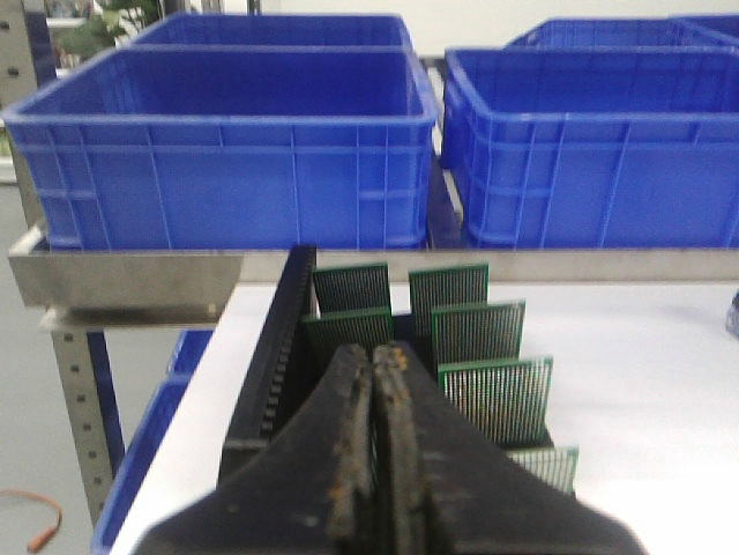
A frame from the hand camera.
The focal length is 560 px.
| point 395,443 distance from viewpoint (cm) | 9.2 |
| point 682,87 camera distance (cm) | 84.5 |
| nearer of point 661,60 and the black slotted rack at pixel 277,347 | black slotted rack at pixel 277,347 |
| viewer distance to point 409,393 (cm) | 9.8 |
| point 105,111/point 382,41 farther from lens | point 382,41 |
